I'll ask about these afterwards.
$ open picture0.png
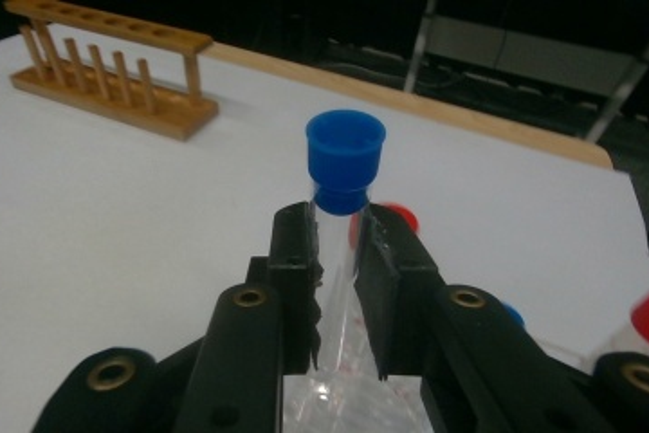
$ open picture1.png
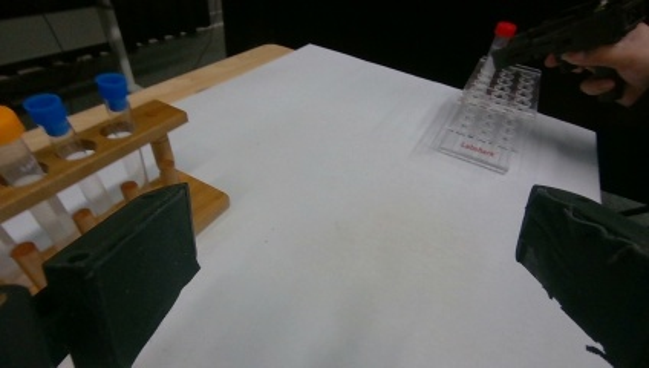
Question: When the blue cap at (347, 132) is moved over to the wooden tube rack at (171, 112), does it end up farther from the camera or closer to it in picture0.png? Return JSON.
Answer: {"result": "farther"}

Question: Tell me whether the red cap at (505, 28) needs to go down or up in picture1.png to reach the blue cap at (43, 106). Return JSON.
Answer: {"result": "down"}

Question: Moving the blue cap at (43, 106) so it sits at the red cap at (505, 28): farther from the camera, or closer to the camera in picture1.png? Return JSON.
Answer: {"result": "farther"}

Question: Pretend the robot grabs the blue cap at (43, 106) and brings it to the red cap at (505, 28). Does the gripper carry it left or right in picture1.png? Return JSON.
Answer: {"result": "right"}

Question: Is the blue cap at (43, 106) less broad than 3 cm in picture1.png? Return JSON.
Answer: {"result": true}

